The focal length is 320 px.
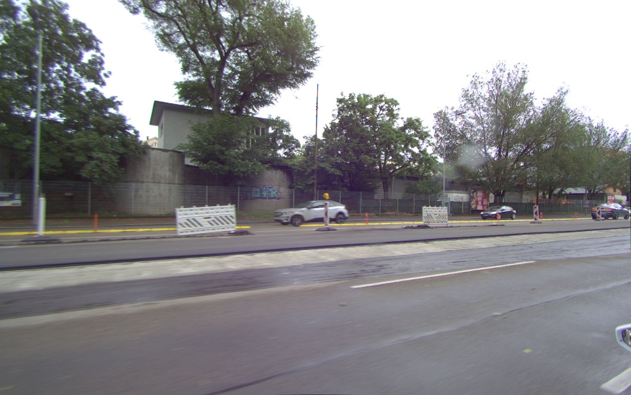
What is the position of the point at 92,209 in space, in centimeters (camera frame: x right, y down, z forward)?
(-1765, 72, 2529)

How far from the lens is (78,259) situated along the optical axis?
699cm

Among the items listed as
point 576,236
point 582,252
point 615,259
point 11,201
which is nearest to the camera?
point 615,259

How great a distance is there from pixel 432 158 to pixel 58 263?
34.2m

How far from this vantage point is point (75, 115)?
21568 millimetres

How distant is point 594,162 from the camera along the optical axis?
4845 cm

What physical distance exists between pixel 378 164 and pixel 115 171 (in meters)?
23.5

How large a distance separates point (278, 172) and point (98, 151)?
13.6 metres

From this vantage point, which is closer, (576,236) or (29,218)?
(576,236)

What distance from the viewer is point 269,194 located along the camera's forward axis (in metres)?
28.7

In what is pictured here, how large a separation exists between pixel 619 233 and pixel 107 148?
2944 centimetres

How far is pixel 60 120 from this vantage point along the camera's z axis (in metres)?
22.4

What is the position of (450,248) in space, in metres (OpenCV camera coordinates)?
(4.21, 1.47, 10.30)

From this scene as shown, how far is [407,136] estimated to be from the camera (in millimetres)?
33304

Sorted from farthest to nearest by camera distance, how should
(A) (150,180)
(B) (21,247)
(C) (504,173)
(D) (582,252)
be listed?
(C) (504,173), (A) (150,180), (D) (582,252), (B) (21,247)

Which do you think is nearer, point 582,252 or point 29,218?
point 582,252

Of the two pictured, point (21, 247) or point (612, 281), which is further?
point (21, 247)

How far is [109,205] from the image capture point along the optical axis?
81.7 ft

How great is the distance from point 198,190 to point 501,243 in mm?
23883

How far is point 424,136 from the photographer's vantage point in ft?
121

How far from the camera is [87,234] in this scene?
36.0ft

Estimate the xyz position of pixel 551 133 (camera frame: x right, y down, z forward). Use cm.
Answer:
(3037, -825, 4203)

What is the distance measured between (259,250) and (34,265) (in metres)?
4.70
